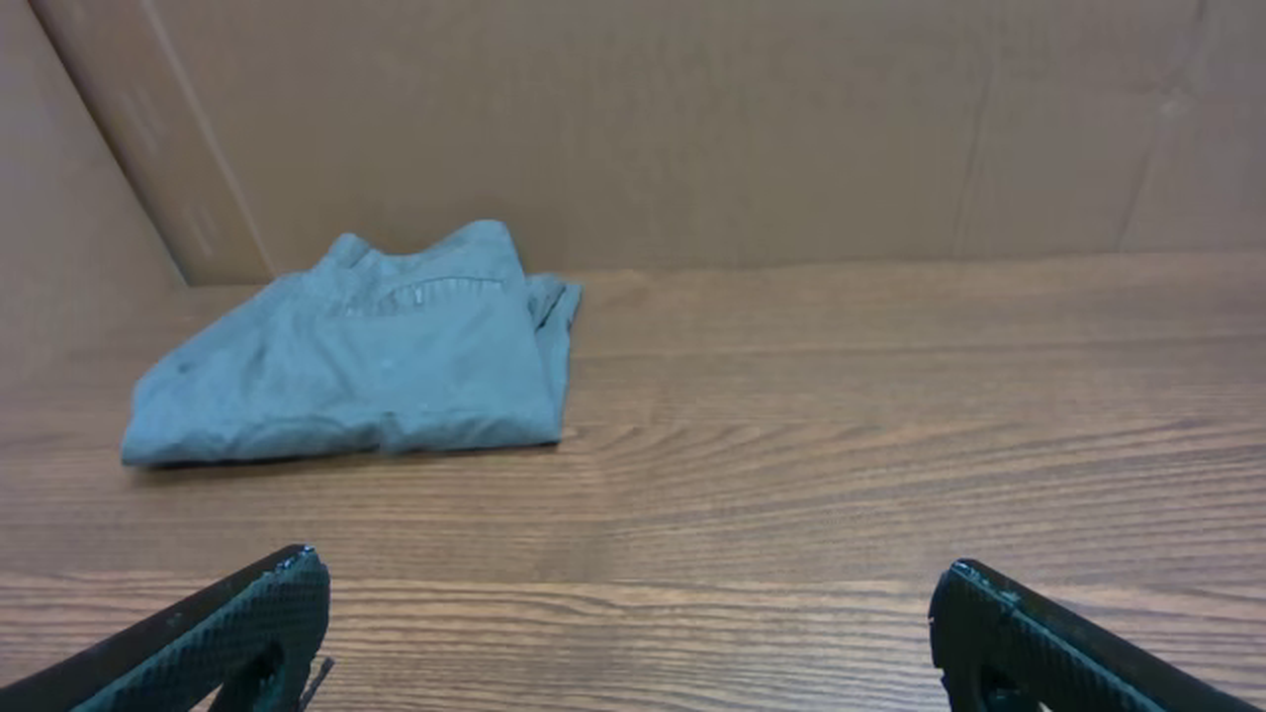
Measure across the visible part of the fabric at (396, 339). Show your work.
Real size ≈ 27.7 cm
Edges: (175, 351), (568, 330)
Apparent size = √((568 - 175)² + (351 - 330)²) = 394 px
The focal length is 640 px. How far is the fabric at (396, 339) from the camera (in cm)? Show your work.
Distance = focal length × real size / apparent size = 640 × 27.7 / 394 = 45.0 cm
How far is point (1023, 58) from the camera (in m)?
0.492
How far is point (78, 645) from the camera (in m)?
0.292
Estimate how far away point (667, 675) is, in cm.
25.9
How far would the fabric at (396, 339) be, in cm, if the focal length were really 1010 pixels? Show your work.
Distance = focal length × real size / apparent size = 1010 × 27.7 / 394 = 71.0 cm
